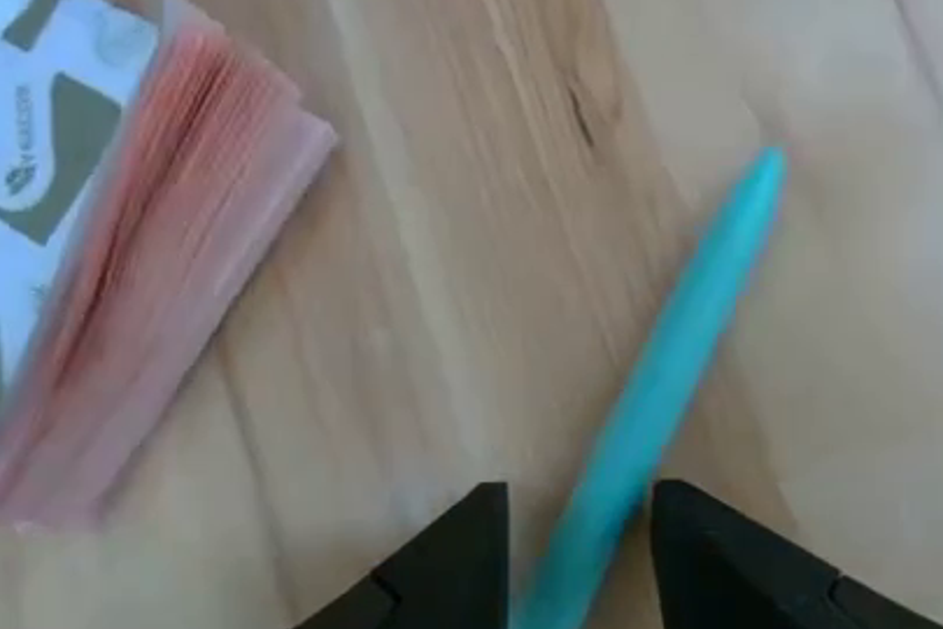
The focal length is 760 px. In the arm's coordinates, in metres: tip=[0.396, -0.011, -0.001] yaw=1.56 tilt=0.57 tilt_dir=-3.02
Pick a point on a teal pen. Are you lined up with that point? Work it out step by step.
Teal pen: pixel (546, 623)
Where the gripper would land: (587, 518)
Offset right in the image ≈ -0.006 m
Offset up in the image ≈ -0.015 m
Image right, in the arm's axes = (cos(yaw), sin(yaw)) = (cos(1.56), sin(1.56)) = (0.011, 1.000)
Image up, in the arm's axes = (-sin(yaw), cos(yaw)) = (-1.000, 0.011)
Move = offset right × image right + offset up × image up = -0.006 × (0.011, 1.000) + (-0.015) × (-1.000, 0.011) = (0.015, -0.006) m
Goal = tip + move = (0.396, -0.011) + (0.015, -0.006) = (0.411, -0.017) m
Distance to move = √(0.015² + (-0.006)²) = 0.016 m
Lined up (within 0.02 m)? 0.016 < 0.02, so yes
